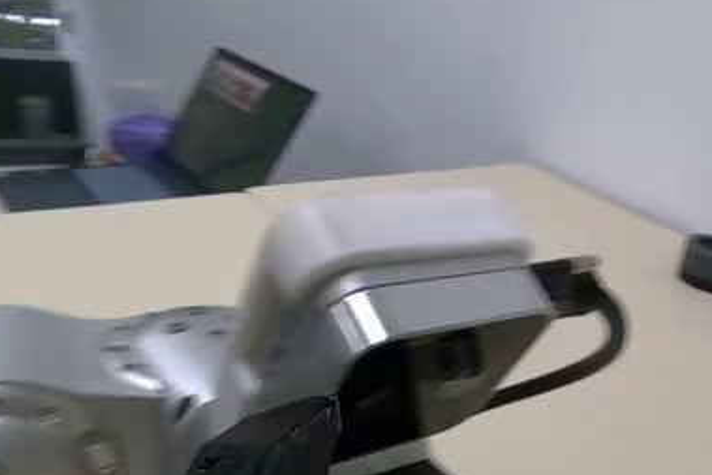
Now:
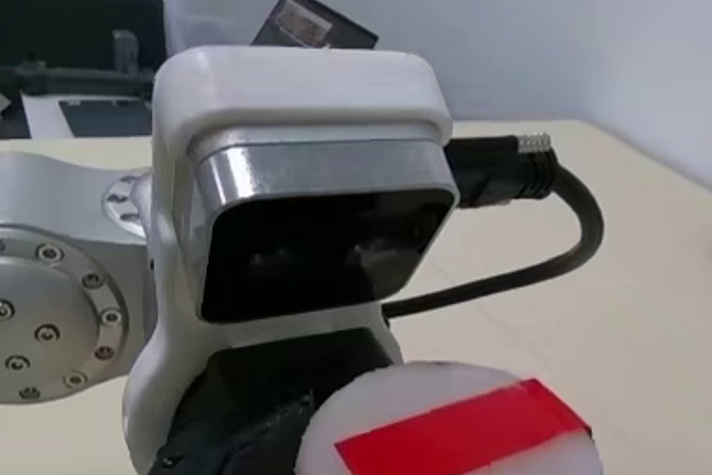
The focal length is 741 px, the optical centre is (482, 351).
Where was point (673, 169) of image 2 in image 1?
[615, 202]
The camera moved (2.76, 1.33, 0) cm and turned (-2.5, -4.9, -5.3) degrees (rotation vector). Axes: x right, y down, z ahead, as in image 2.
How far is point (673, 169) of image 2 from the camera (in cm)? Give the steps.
Match in image 1: (615, 202)
Lens distortion: small
Corrected for the turn = (615, 202) rotated by (2.5, 4.9, 5.3) degrees = (698, 181)
Disparity in x = 698 − 673 = 25 px
Pixels from centre = 698 − 482 = 216 px
Depth = (focal length × move right − pixels from centre × move ahead) / disparity = (741 × 2.76 − 216 × 0) / 25 = (2045.16 − 0) / 25 = 2045.16 / 25 = 81.8 cm
